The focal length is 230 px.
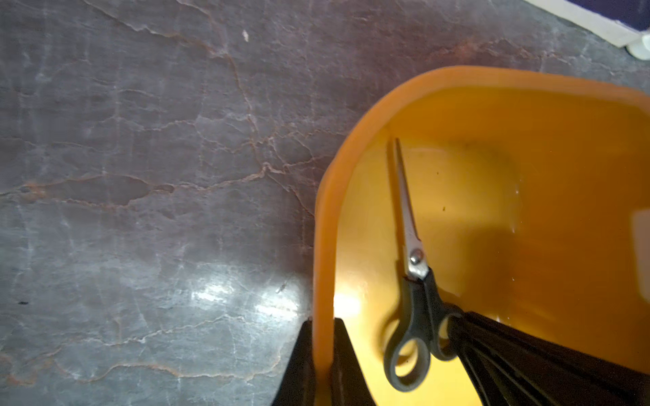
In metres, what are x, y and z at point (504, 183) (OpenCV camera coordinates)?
(0.123, -0.011, 0.154)

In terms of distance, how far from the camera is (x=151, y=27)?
5.04 inches

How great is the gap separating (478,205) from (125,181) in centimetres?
22.0

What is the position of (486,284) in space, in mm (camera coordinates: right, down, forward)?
(116, 55, 161)

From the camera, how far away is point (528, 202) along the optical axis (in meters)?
0.15

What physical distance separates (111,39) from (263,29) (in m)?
0.08

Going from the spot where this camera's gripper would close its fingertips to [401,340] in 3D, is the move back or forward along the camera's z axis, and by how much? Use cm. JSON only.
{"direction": "forward", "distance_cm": 4.5}

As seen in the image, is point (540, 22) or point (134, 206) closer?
point (134, 206)

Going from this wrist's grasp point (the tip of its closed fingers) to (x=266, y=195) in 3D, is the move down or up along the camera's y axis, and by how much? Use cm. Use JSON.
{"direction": "up", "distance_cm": 5.4}

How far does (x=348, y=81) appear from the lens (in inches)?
5.73

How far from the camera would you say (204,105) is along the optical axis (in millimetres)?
135

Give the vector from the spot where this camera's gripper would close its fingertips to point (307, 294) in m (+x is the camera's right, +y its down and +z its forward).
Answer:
(-0.010, 0.007, 0.055)

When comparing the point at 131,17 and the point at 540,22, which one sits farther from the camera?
the point at 540,22

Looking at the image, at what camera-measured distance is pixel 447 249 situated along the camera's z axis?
0.15 m

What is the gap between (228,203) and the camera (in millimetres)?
140

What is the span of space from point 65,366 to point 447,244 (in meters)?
0.24

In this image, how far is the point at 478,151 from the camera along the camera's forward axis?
0.15 metres

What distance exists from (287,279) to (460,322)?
0.11 m

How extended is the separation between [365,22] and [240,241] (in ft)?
0.50

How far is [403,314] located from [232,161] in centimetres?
13.9

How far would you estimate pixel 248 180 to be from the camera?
141 millimetres

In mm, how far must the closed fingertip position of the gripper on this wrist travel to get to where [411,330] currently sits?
74

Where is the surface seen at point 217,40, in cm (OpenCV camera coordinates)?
(-6.2, -8.8, 13.3)

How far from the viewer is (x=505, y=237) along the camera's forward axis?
0.525ft
